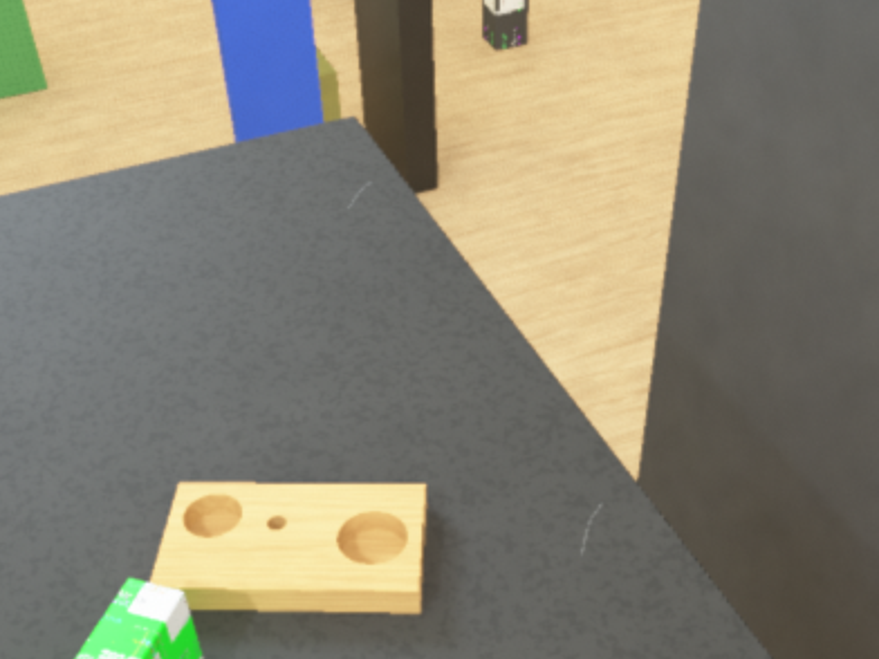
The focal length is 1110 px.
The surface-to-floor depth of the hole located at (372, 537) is 0.6 inches.
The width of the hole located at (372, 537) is 1.4 inches.
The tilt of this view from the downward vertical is 53 deg.
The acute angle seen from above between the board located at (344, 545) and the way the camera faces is 87 deg.
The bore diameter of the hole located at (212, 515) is 1.2 inches.
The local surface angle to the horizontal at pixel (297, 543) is 0 deg.
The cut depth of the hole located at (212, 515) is 0.6 inches.
